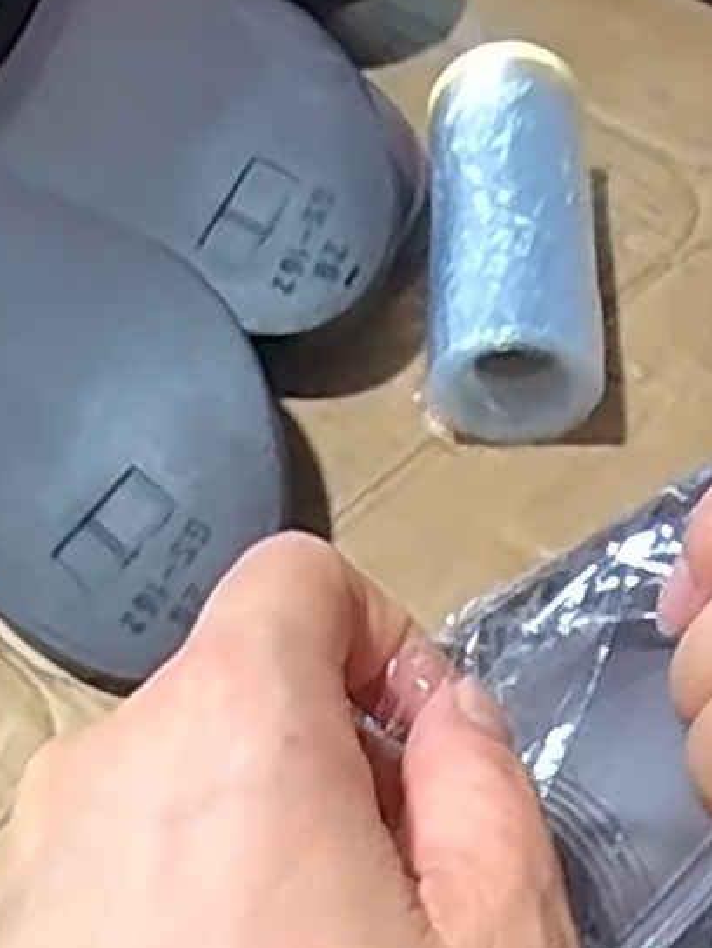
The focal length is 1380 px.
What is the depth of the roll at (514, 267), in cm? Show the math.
Endpoints: (517, 41), (514, 445)
Real size ~ 10.4 cm
Apparent size = sqrt((517 - 514)**2 + (445 - 41)**2) = 404 px
Distance = focal length * real size / apparent size = 1380 * 10.4 / 404 = 35.5 cm
